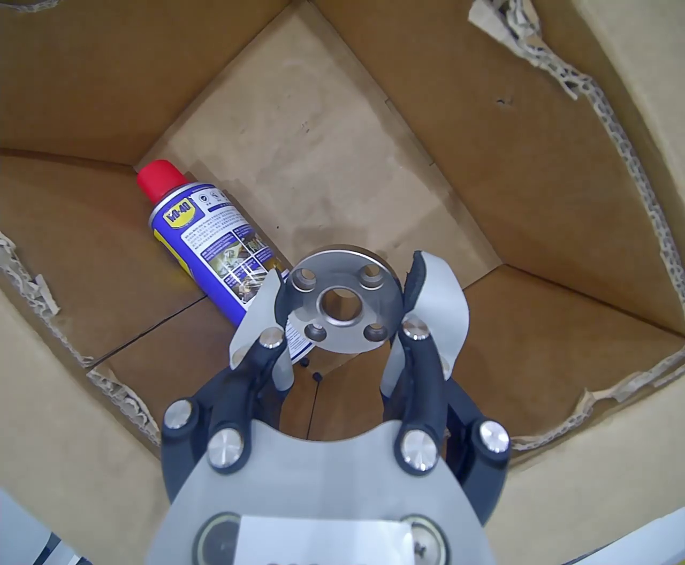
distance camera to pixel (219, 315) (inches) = 8.5
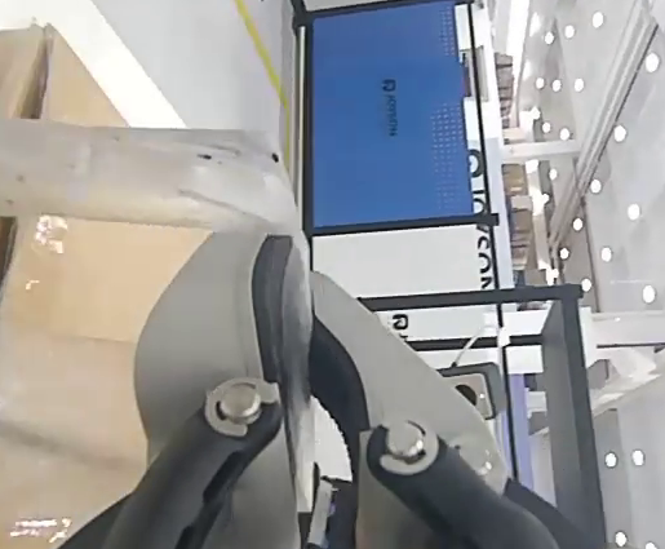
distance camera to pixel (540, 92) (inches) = 224.2
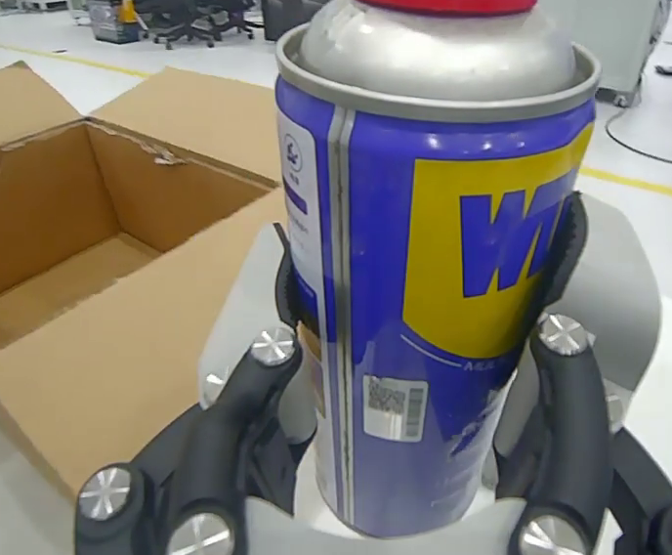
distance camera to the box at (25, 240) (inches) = 21.7
